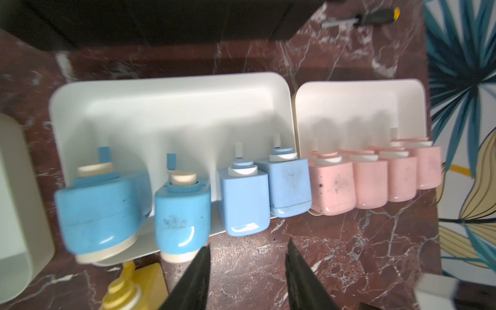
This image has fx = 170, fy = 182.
Moving the light blue sharpener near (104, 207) away from the photo's centre by pushing: which side is the pusher on, left or right?

right

Hit the light blue sharpener from its left side, as seen in the image: would it move toward the picture's middle?

yes

